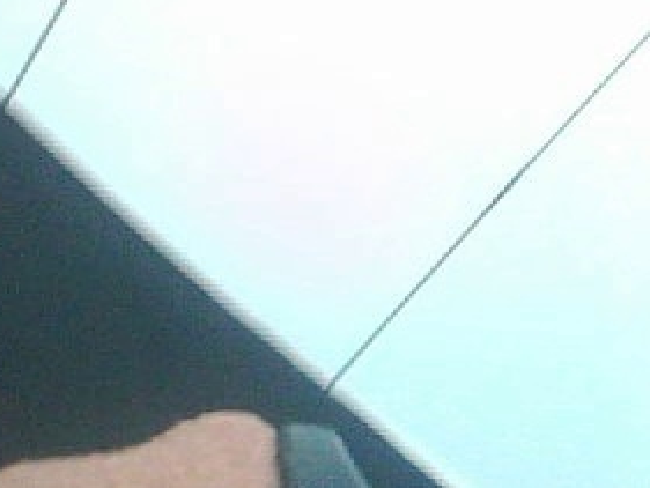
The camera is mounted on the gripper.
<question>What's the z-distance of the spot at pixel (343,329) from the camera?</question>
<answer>1027 millimetres</answer>
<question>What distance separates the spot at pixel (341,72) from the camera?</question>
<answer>932 millimetres</answer>
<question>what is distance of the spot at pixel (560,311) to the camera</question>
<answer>957 millimetres</answer>
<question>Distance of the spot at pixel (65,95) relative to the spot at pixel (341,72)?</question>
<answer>258 millimetres</answer>
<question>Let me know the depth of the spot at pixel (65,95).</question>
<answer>1017 millimetres</answer>
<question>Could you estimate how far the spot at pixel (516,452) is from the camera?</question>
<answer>1023 millimetres</answer>
